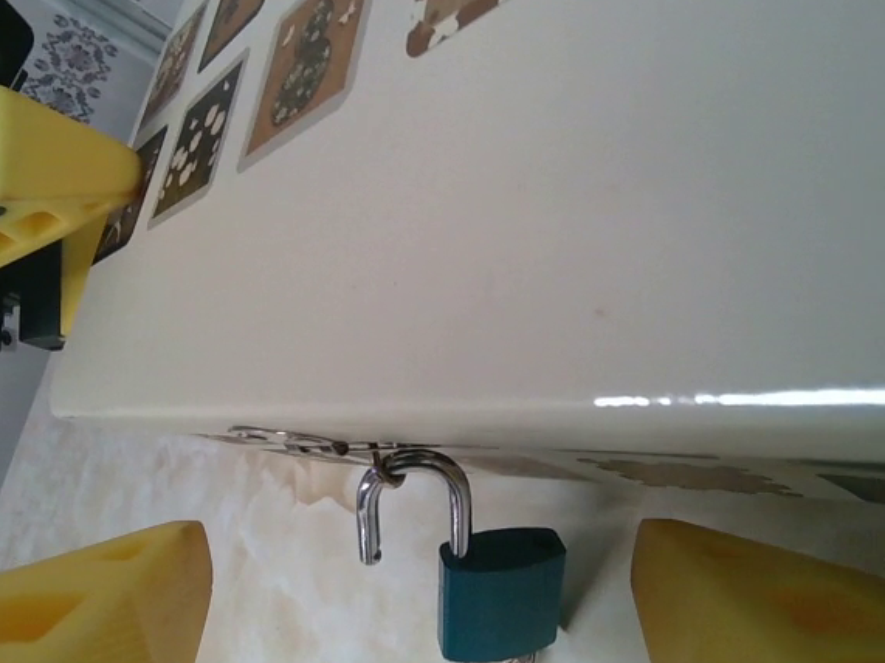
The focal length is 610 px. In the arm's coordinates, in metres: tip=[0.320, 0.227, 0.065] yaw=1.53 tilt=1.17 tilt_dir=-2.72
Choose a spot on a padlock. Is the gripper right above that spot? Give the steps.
Padlock: pixel (499, 573)
Spot straight below the gripper: (559, 571)
Offset right in the picture ≈ -0.007 m
Offset up in the picture ≈ 0.000 m
Picture right, in the arm's axes = (cos(yaw), sin(yaw)) = (cos(1.53), sin(1.53)) = (0.041, 0.999)
Picture up, in the arm's axes = (-sin(yaw), cos(yaw)) = (-0.999, 0.041)
Move = offset right × picture right + offset up × picture up = -0.007 × (0.041, 0.999) + 0.000 × (-0.999, 0.041) = (0.000, -0.007) m
Goal = tip + move = (0.320, 0.227) + (0.000, -0.007) = (0.320, 0.220) m
Distance to move = √(0.000² + (-0.007)²) = 0.007 m
Lined up (within 0.02 m)? 0.007 < 0.02, so yes
